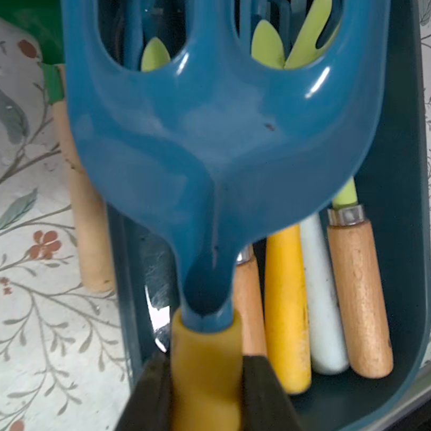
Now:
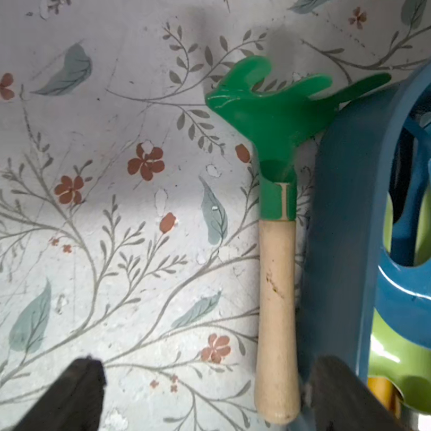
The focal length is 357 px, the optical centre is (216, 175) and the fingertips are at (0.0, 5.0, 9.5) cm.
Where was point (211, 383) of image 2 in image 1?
[48, 279]
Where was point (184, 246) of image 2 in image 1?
out of view
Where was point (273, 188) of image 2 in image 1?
[53, 71]
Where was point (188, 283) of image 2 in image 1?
out of view
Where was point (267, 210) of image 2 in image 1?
[53, 95]
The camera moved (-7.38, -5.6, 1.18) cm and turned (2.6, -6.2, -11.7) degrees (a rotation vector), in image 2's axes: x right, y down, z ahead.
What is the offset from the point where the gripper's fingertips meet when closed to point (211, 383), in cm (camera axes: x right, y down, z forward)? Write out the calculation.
Match in image 1: (48, 279)
Lens distortion: small
With the camera's turn undone = (48, 279) rotated by (-2.6, 6.2, 11.7) degrees = (73, 260)
Parallax in x = 73 - 211 = -138 px
Pixels from centre = 73 - 216 = -143 px
Depth = (focal length × move right - pixels from centre × move ahead) / parallax = (357 × (-7.38) - (-143) × 1.18) / (-138) = (-2634.66 - (-168.74)) / (-138) = -2465.92 / (-138) = 17.9 cm
Right of the camera ≈ -0.2 cm
Down from the camera ≈ 9.9 cm
From the fingertips = (right, down, depth) - fingertips = (-0.2, 9.9, 17.9) - (0.0, 5.0, 9.5) = (-0.2, 4.9, 8.4) cm
Between the fingers? no
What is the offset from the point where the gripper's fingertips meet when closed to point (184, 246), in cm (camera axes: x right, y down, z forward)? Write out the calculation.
Match in image 1: out of view, so can't triangulate
Depth ≈ 17.3 cm
Right of the camera ≈ -1.5 cm
Down from the camera ≈ 3.2 cm
From the fingertips = (right, down, depth) - fingertips = (-1.5, 3.2, 17.3) - (0.0, 5.0, 9.5) = (-1.5, -1.8, 7.8) cm
Between the fingers? no
